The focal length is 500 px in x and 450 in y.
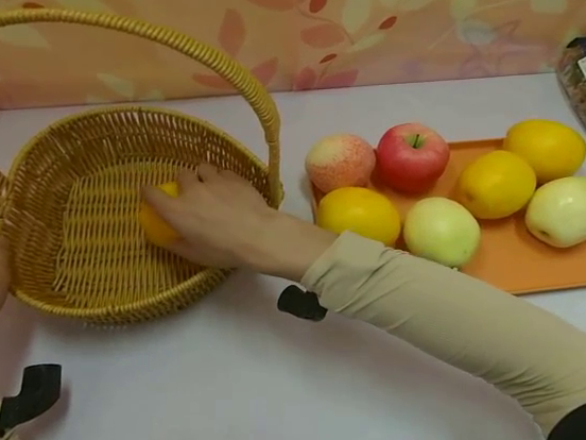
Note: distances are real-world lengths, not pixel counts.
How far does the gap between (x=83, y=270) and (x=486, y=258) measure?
42.1cm

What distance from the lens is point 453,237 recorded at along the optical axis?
461 millimetres

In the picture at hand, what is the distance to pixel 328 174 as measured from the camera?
1.672ft

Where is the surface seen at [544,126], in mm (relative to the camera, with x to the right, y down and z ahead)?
(283, -116, 542)

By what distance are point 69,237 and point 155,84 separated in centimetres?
23.7

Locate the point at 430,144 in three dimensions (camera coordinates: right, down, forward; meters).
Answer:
(0.148, -0.090, 0.528)

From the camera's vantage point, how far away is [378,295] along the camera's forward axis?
331 millimetres

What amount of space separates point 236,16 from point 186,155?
0.180 meters

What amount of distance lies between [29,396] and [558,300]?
0.487 metres

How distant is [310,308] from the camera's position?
15.49 inches

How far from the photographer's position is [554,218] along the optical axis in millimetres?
493

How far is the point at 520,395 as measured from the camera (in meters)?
0.309

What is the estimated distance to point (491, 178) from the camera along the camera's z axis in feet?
1.655

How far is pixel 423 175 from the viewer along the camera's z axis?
0.525 meters

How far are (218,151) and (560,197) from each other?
1.186ft

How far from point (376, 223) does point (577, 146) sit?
254 millimetres

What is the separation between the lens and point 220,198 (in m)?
0.394

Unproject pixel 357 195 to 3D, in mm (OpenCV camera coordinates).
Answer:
(64, -27, 488)
